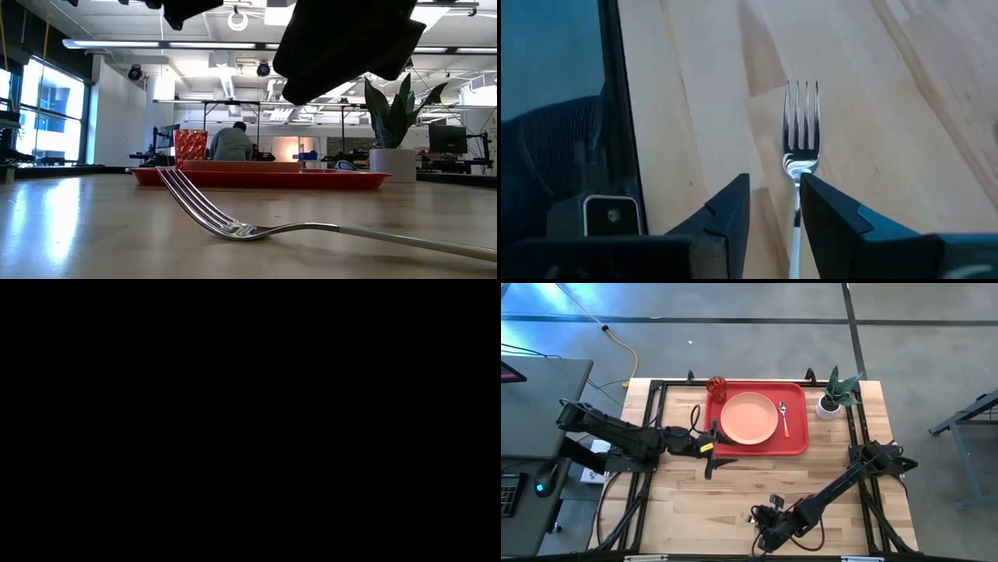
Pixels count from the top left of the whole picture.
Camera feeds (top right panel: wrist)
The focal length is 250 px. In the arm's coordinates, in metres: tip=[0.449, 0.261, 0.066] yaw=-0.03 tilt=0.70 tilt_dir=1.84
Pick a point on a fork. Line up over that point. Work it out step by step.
Fork: at (800, 161)
Where the gripper would land: (793, 196)
Offset right in the picture ≈ 0.006 m
Offset up in the picture ≈ 0.023 m
Picture right, in the arm's axes = (cos(yaw), sin(yaw)) = (cos(-0.03), sin(-0.03)) = (1.000, -0.030)
Picture up, in the arm's axes = (-sin(yaw), cos(yaw)) = (0.030, 1.000)
Move = offset right * picture right + offset up * picture up = 0.006 * (1.000, -0.030) + 0.023 * (0.030, 1.000) = (0.007, 0.023) m
Goal = tip + move = (0.449, 0.261) + (0.007, 0.023) = (0.456, 0.284) m
Length of the move = sqrt(0.007^2 + 0.023^2) = 0.024 m
Lined up to begin with (within 0.02 m)? 0.024 >= 0.02, so no
